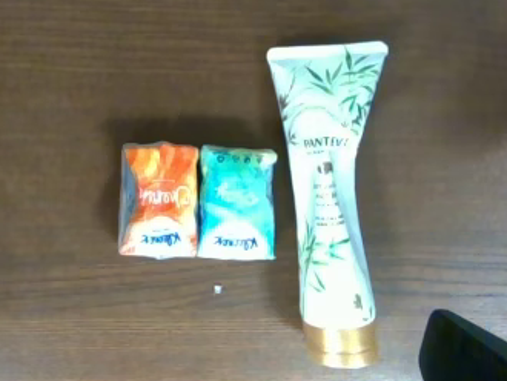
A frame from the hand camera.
Please check if the teal packet's width goes beyond 3 inches. (yes/no)

No.

Please check if the orange tissue pack's width goes beyond 3 inches. (yes/no)

No.

I'm curious how long the orange tissue pack is.

Approx. 3.0 inches.

What's the overall length of the teal packet?

Approx. 2.8 inches.

Please report the distance between the lens and the orange tissue pack.

Approx. 12.9 inches.

